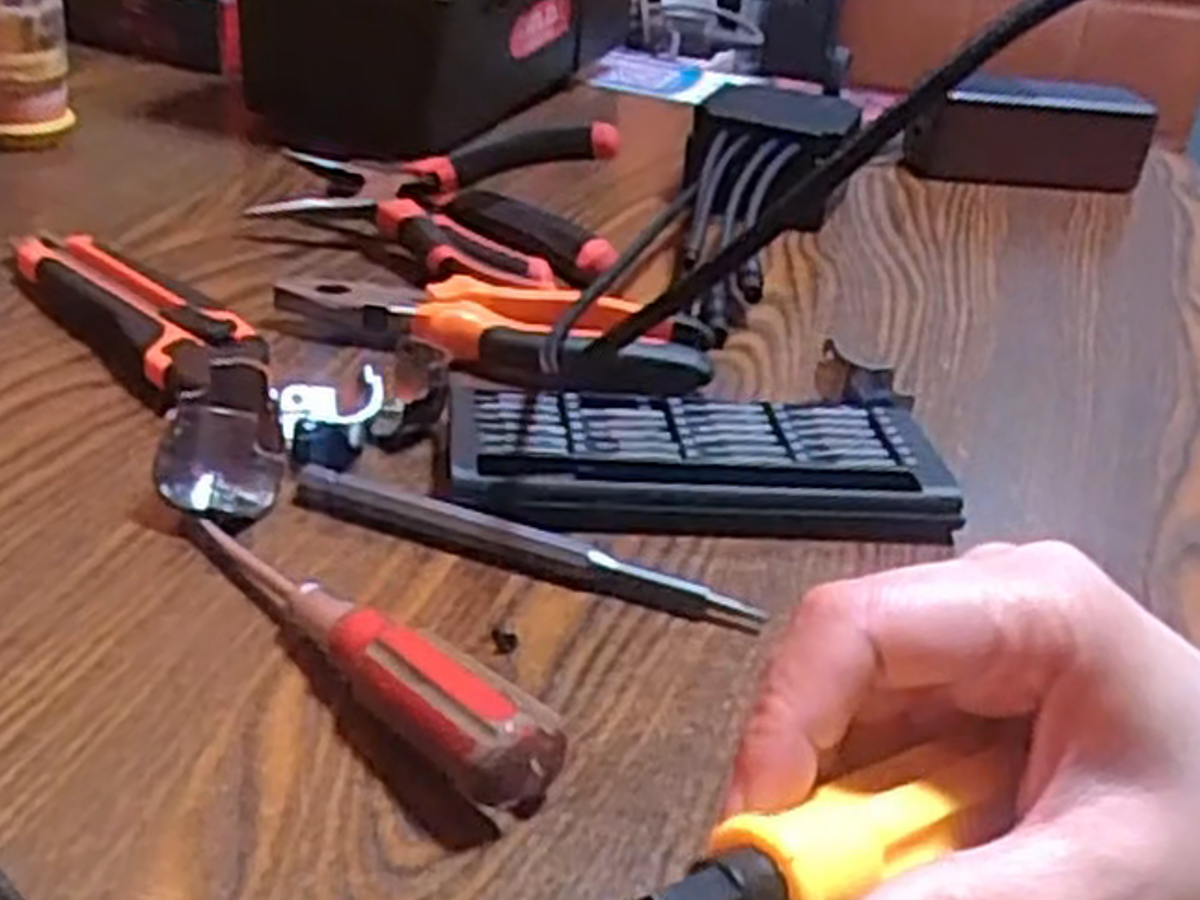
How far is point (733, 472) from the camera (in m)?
0.42
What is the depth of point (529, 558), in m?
0.37
